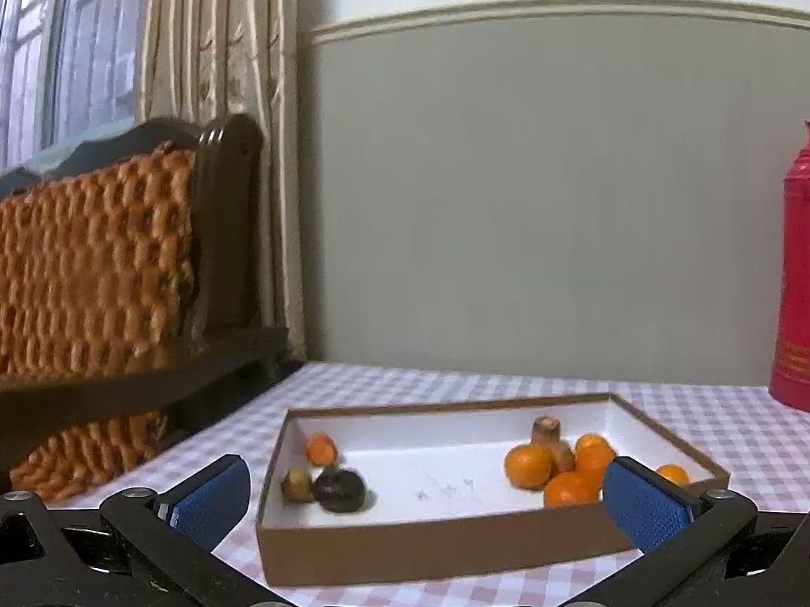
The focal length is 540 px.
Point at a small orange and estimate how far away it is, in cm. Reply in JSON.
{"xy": [530, 461], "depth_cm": 42.1}
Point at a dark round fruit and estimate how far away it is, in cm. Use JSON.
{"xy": [338, 491], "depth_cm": 39.2}
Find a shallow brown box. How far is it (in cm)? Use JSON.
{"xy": [442, 523], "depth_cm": 30.6}
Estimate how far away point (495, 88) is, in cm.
73.6
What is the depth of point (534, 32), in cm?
70.3
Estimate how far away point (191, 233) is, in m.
0.716
